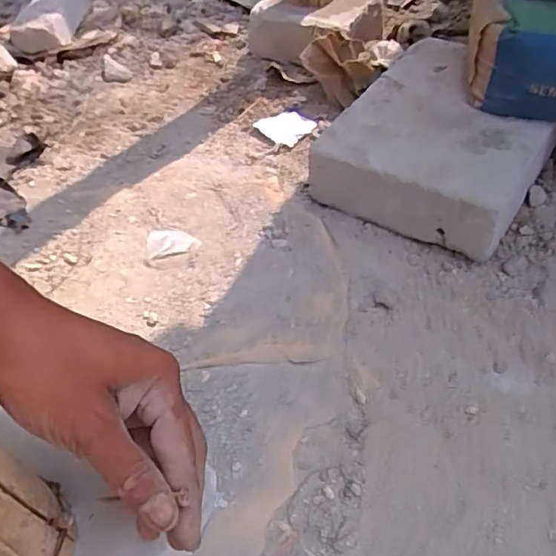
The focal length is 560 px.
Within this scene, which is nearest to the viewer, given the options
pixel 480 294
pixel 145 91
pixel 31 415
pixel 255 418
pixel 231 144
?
pixel 31 415

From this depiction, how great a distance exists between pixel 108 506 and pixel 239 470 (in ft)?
0.366

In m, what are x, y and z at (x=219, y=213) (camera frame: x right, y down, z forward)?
(-0.063, -0.069, 0.597)

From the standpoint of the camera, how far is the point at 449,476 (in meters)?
0.413

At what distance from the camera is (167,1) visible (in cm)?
97.2

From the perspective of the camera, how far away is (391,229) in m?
0.563

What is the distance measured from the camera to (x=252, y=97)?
0.747m

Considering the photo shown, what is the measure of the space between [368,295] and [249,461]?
0.186 metres

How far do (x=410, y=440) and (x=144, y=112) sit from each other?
1.799 ft

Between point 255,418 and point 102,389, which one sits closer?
point 102,389

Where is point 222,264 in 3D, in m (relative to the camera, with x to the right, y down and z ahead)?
(-0.055, -0.013, 0.551)

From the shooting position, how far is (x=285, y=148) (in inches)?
26.61

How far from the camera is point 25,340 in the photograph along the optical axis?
0.250m

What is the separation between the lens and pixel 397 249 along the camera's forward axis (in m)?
0.556

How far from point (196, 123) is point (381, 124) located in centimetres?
26.9

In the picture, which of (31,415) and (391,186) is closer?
(31,415)

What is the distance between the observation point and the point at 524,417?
441 mm

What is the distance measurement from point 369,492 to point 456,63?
0.476 m

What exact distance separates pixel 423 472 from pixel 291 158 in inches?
15.44

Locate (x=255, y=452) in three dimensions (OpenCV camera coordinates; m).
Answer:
(-0.018, 0.135, 0.434)

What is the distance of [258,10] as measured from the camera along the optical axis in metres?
0.768

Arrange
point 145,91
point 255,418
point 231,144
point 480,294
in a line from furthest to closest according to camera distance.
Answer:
point 145,91, point 231,144, point 480,294, point 255,418

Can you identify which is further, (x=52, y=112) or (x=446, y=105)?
(x=52, y=112)
